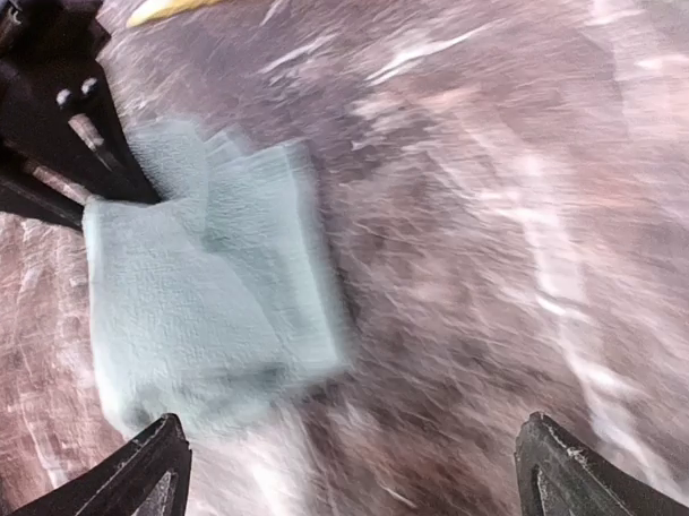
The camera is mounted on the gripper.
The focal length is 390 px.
The camera is separated from the pale mint-green towel seen at (257,290) by 15 cm.
Lining my fingers up with the pale mint-green towel seen at (257,290) takes a sideways move of 4 cm left.
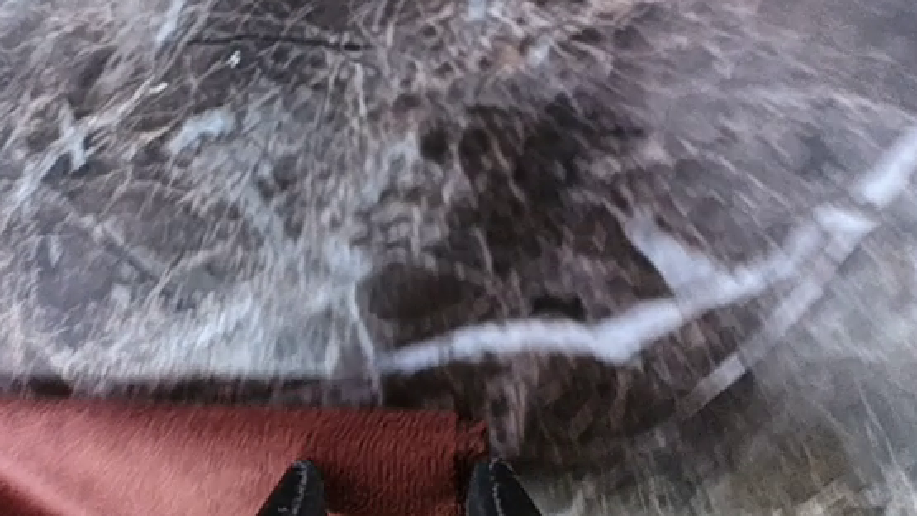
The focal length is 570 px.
The camera is separated from the maroon cloth seen at (10,493) by 12 cm.
Lining my fingers up with the maroon cloth seen at (10,493) takes a sideways move of 11 cm left.
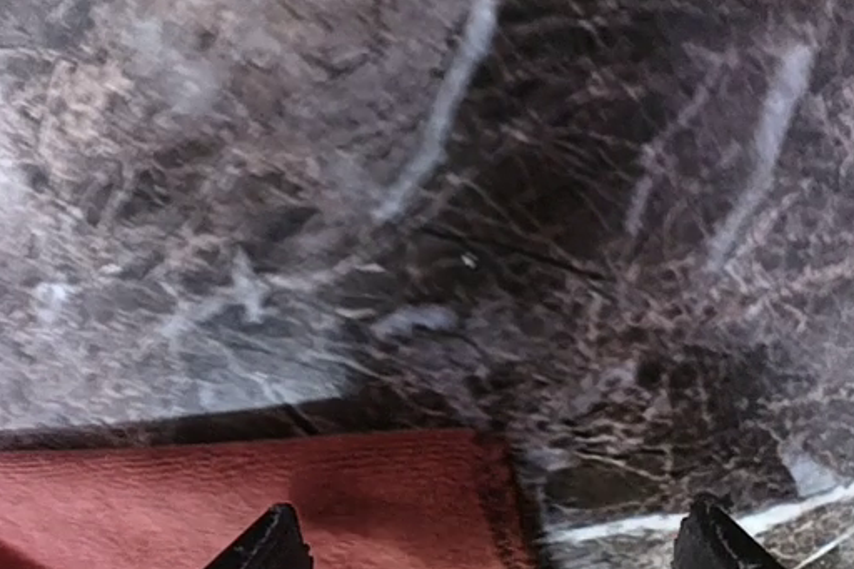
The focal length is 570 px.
The camera is separated from the towel seen at (89,538) by 11 cm.
Lining my fingers up with the towel seen at (89,538) takes a sideways move of 11 cm left.
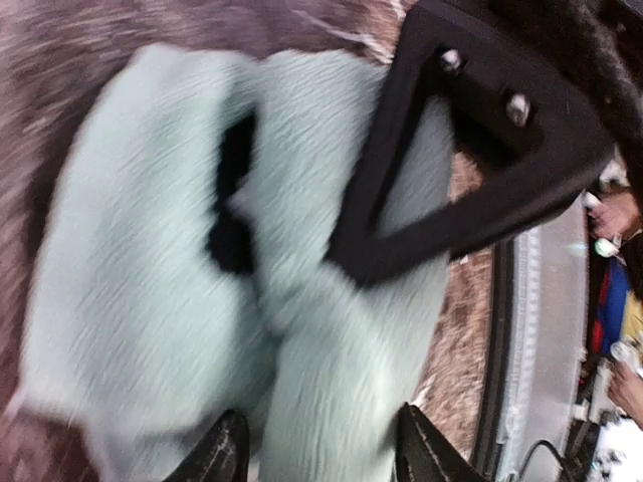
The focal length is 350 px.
The camera is separated from the pale mint-green towel seen at (148,340) by 7 cm.
Lining my fingers up with the pale mint-green towel seen at (148,340) takes a sideways move of 4 cm left.
